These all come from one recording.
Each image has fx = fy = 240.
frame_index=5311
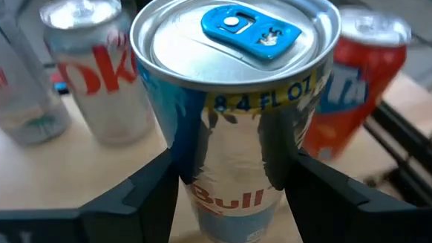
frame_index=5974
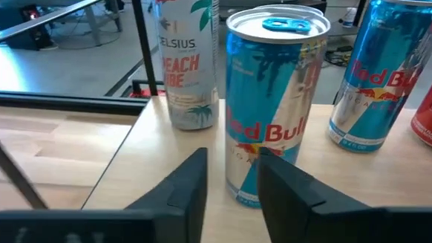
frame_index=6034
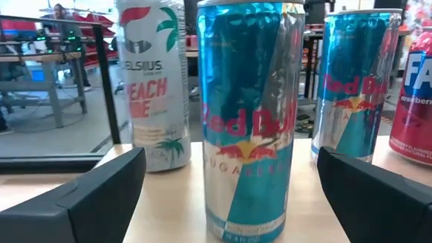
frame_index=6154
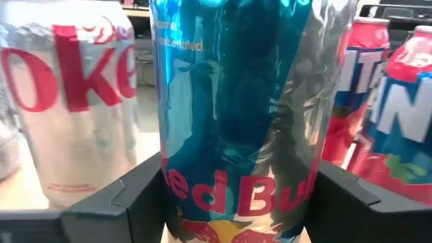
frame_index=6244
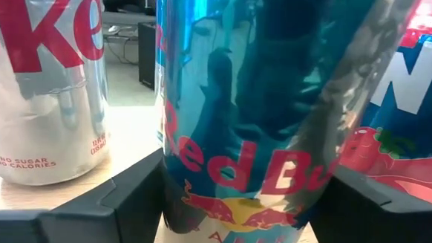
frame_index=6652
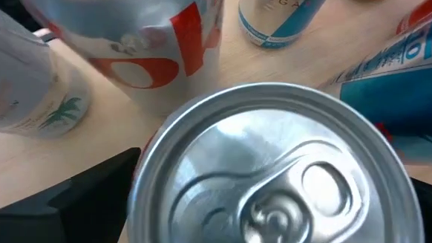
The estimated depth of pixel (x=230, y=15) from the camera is 18 cm.
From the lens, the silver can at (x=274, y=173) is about 6 cm away.
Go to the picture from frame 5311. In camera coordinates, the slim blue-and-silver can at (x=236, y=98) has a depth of 6 cm.
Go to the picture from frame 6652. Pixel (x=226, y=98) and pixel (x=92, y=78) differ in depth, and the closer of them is pixel (x=226, y=98).
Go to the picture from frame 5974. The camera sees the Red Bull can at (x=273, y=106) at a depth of 13 cm.
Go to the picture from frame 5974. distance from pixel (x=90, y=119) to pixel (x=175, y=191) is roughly 34 cm
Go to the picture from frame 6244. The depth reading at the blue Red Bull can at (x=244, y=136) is 6 cm.
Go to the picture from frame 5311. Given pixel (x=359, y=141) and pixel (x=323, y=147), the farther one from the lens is pixel (x=359, y=141).
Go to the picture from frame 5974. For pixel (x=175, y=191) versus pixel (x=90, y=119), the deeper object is pixel (x=90, y=119).
